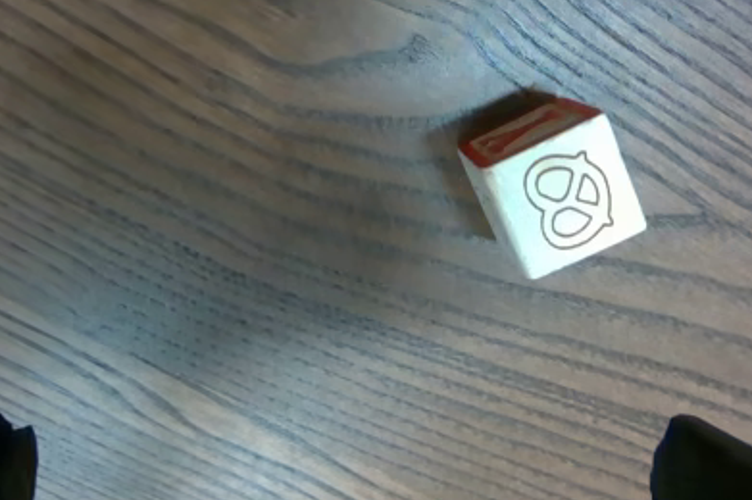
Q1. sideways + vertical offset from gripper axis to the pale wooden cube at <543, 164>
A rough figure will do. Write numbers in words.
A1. Right by fifty millimetres, up by twenty-four millimetres

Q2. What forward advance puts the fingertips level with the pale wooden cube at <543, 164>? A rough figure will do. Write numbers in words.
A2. Sixty millimetres

